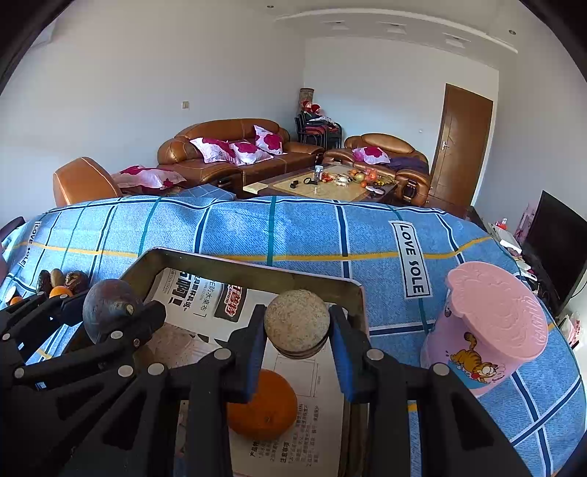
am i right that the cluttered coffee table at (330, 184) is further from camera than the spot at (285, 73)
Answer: no
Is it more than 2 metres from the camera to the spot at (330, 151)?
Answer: yes
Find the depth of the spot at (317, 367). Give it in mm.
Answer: around 157 millimetres
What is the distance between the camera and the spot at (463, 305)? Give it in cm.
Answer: around 11.1 centimetres
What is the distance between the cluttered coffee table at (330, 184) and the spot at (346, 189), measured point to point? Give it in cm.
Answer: around 13.1 centimetres
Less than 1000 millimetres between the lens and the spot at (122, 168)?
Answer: no
